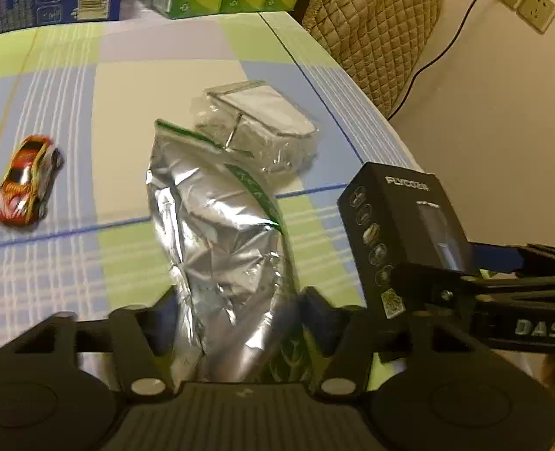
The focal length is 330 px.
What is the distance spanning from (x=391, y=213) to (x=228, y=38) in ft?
0.920

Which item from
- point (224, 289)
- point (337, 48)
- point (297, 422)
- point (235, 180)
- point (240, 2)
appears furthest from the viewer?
point (337, 48)

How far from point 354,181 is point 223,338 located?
14.6 cm

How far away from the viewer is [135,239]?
0.563 feet

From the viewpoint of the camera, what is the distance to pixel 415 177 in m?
0.221

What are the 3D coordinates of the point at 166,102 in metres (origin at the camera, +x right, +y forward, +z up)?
(-0.088, 0.238, 0.100)

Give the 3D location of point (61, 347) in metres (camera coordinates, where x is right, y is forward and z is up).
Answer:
(-0.053, 0.064, -0.032)

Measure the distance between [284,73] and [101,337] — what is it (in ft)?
1.045

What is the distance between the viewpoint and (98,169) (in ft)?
0.606

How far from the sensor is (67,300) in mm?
139

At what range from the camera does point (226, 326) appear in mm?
126

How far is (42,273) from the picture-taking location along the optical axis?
0.456 ft

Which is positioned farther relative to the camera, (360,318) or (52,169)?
(52,169)

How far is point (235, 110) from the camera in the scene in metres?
0.201

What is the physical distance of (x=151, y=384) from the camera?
5.9 centimetres

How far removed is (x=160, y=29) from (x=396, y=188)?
0.298m

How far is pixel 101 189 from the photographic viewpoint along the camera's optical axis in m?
0.178

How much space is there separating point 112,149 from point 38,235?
7.9cm

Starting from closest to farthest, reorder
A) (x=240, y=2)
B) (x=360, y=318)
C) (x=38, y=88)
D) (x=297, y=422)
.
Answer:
1. (x=297, y=422)
2. (x=360, y=318)
3. (x=38, y=88)
4. (x=240, y=2)

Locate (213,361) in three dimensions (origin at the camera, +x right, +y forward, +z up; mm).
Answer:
(-25, 122, -56)

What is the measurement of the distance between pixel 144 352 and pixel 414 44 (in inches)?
33.90

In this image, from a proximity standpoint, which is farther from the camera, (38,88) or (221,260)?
(38,88)

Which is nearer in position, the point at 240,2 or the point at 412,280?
the point at 412,280
